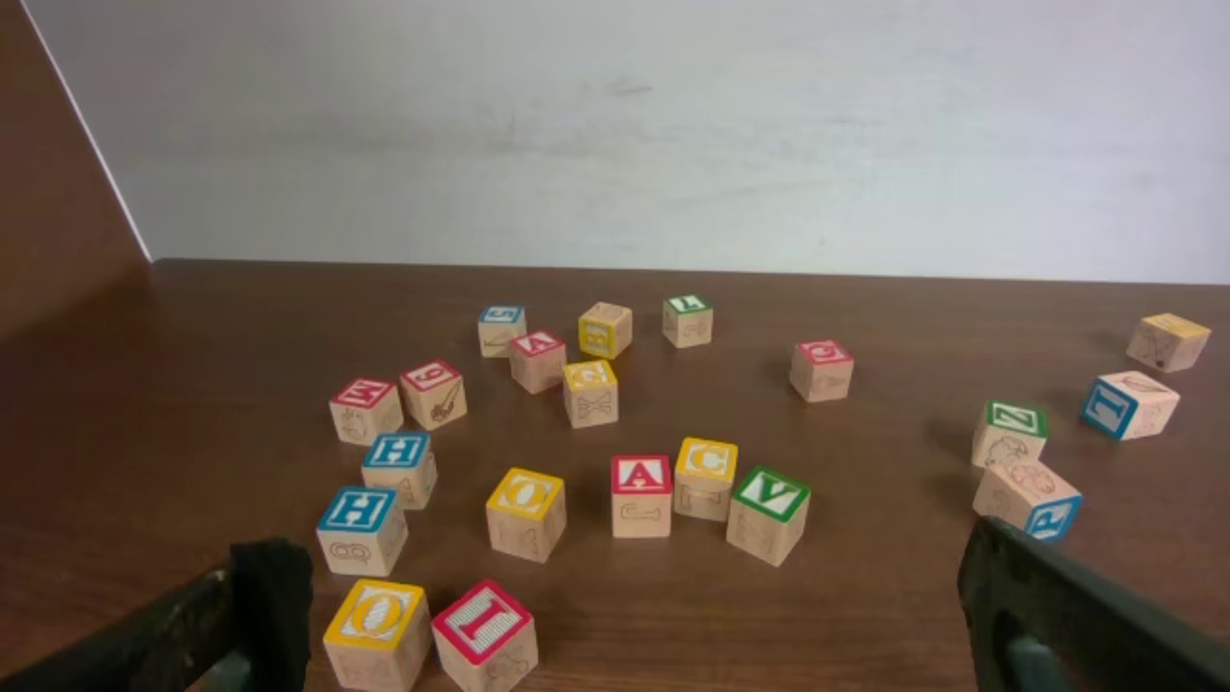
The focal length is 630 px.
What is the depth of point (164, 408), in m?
0.431
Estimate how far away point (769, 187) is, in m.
0.575
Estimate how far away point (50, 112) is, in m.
0.579
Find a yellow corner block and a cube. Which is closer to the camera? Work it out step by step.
Yellow corner block: pixel (373, 616), depth ≈ 25.0 cm
Cube: pixel (1129, 404), depth ≈ 37.7 cm
Depths: 25.0 < 37.7
Answer: yellow corner block
